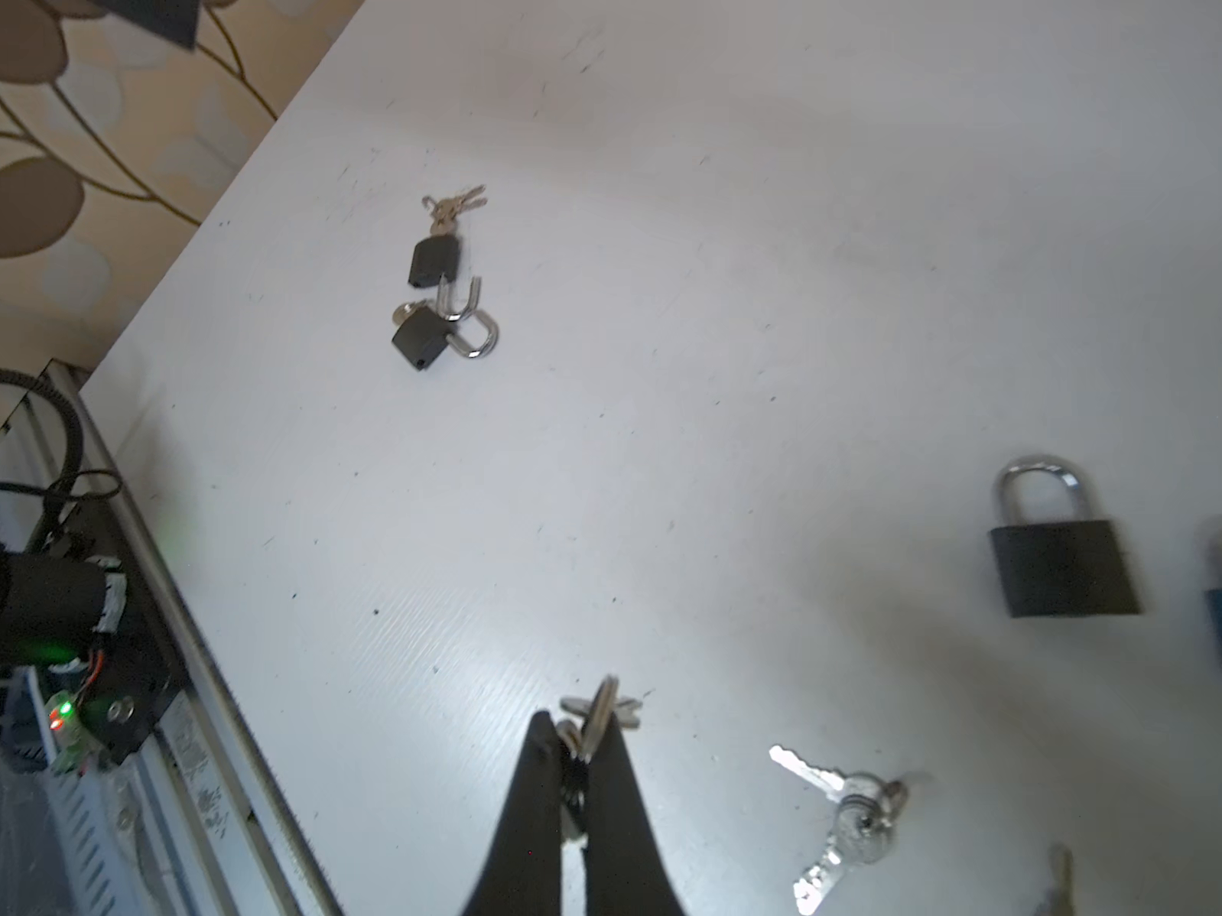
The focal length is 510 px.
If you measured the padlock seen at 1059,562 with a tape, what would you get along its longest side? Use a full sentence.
The span of the padlock seen at 1059,562 along its longest direction is 53 millimeters.
